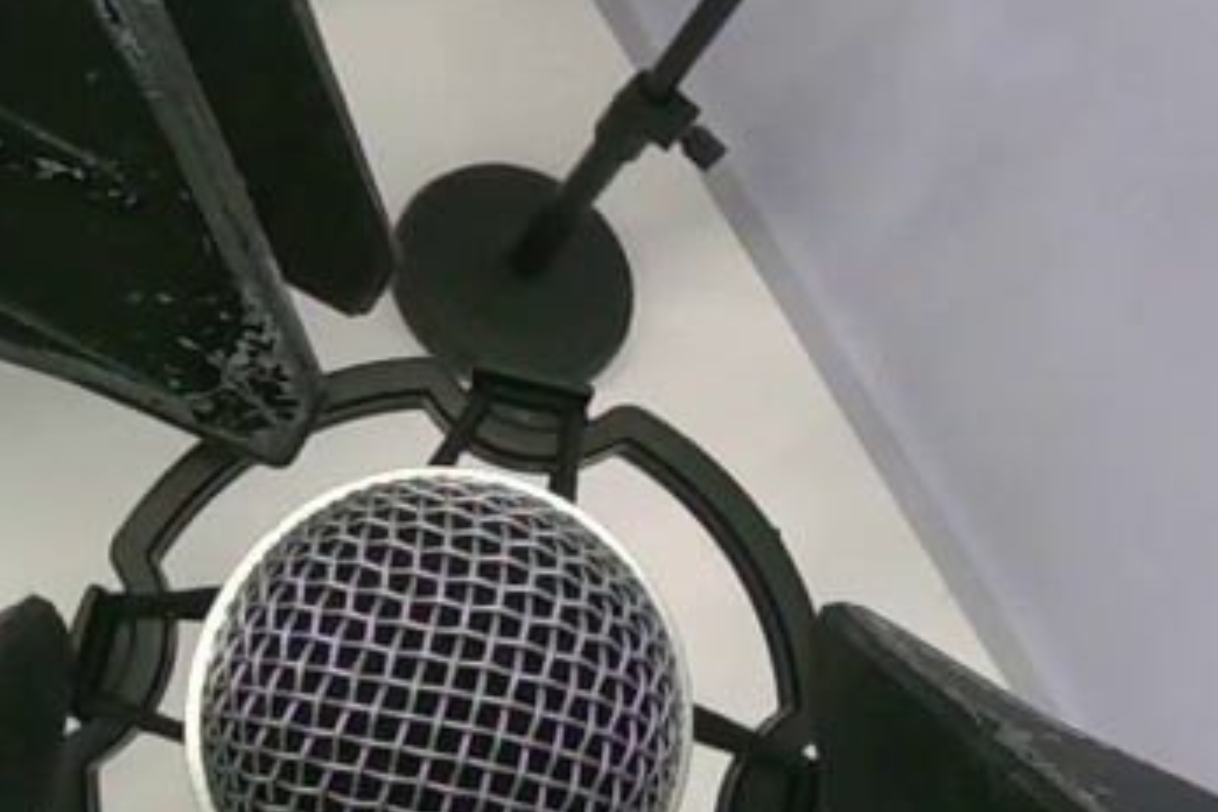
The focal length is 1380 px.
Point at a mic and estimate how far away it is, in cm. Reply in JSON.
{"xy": [439, 719], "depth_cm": 12.8}
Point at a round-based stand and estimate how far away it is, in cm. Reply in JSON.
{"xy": [484, 316], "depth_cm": 59.3}
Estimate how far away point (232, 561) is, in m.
0.523
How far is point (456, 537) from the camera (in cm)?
13.4
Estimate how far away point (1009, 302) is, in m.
0.610
